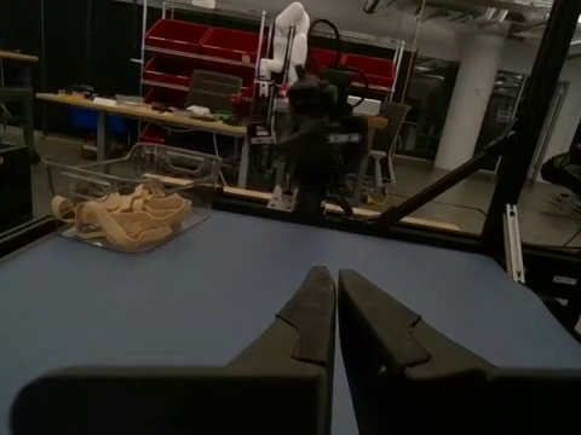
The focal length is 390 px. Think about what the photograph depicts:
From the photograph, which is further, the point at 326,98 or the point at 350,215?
the point at 350,215

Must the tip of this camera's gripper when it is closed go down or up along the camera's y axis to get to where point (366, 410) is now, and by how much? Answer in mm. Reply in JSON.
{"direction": "down", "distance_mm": 18}

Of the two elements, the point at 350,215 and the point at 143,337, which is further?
the point at 350,215

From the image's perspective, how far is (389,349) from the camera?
0.063 m

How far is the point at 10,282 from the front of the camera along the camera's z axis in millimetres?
436

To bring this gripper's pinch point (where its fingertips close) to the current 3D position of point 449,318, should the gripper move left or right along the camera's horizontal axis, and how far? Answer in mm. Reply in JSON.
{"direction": "right", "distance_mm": 192}

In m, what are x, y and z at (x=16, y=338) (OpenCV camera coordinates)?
(-0.245, 0.109, 0.354)

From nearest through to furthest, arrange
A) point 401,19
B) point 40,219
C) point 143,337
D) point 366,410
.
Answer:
point 366,410
point 143,337
point 40,219
point 401,19

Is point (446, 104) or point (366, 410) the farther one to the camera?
point (446, 104)

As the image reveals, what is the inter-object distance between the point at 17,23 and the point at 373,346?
15.814 feet

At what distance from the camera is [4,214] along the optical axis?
2.197 meters

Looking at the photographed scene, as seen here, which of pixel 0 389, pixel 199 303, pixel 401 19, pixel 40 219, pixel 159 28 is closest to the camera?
pixel 0 389

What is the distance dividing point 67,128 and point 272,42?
2446 mm

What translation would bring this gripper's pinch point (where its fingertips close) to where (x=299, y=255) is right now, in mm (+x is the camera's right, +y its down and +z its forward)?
(1, 40, 511)

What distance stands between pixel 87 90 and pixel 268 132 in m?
3.158

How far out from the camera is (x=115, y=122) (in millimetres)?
3470

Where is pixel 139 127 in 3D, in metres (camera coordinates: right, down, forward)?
(-1.359, -0.814, 3.584)

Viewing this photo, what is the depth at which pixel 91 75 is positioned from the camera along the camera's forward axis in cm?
378.0

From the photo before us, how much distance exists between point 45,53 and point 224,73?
1754 millimetres

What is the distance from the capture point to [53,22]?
3722mm

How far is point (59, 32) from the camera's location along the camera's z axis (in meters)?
3.731

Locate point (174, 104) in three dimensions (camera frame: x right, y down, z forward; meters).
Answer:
(-1.012, -0.993, 3.475)

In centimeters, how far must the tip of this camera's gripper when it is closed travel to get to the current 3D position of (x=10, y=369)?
33.5

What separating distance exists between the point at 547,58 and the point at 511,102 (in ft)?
15.294

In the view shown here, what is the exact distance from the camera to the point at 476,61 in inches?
178.43

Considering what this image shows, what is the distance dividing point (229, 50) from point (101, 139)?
1.347 m

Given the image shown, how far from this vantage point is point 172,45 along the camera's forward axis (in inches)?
138.35
